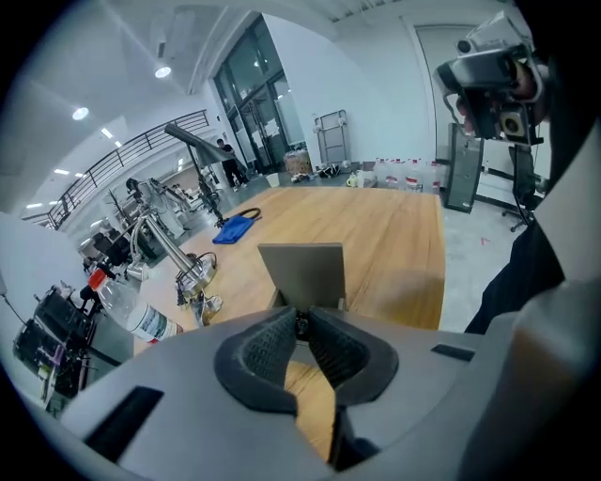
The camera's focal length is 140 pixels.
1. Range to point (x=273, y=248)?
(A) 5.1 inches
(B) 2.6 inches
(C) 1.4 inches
(A) 5.1 inches
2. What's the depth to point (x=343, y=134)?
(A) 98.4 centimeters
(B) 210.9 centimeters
(B) 210.9 centimeters
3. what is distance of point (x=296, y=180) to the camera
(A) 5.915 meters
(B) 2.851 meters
(B) 2.851 meters
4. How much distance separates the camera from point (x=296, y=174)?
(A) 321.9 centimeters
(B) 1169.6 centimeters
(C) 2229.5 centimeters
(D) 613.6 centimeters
(A) 321.9 centimeters
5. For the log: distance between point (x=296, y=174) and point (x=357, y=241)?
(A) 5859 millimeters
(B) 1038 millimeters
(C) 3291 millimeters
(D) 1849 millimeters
(C) 3291 millimeters
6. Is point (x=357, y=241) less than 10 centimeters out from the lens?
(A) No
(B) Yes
(A) No
